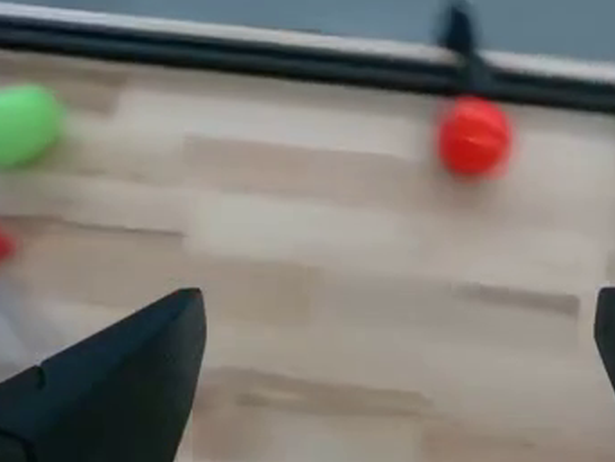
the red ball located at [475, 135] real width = 49mm
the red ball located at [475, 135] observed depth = 394mm
